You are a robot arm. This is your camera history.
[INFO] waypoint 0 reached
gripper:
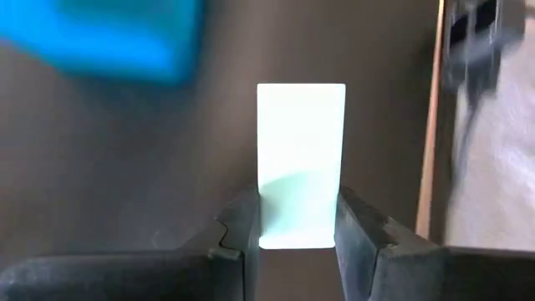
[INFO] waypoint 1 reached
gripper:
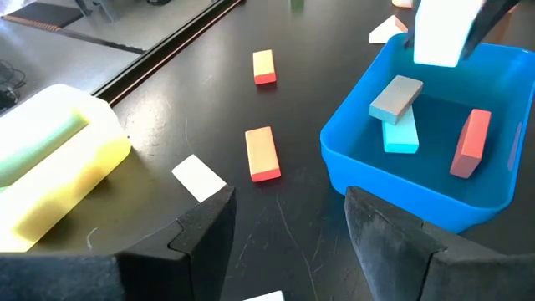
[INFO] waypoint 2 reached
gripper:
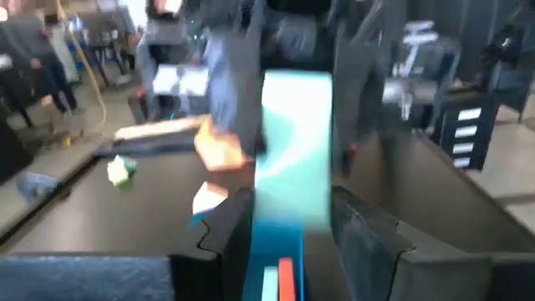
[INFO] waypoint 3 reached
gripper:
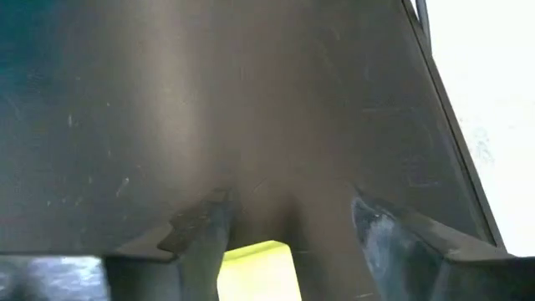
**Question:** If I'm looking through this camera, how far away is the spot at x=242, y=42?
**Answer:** approximately 15.9 cm

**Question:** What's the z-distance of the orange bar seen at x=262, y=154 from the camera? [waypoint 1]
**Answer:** approximately 27.6 cm

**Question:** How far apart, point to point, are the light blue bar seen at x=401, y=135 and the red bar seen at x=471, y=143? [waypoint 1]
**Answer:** approximately 5.5 cm

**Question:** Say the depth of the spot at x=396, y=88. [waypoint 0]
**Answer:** approximately 23.1 cm

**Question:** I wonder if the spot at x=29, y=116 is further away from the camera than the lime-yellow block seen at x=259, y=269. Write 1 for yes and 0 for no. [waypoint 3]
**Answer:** 1

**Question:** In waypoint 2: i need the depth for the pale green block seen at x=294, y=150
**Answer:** approximately 10.7 cm

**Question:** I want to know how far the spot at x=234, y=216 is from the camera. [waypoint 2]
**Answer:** approximately 7.7 cm

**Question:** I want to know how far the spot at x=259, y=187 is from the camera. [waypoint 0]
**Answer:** approximately 9.4 cm

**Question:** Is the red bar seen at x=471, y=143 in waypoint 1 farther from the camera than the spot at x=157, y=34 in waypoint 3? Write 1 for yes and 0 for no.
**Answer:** 1

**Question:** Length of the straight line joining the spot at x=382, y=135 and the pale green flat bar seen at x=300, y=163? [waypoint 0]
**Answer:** approximately 15.6 cm

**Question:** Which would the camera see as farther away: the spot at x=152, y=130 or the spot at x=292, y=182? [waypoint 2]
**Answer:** the spot at x=152, y=130

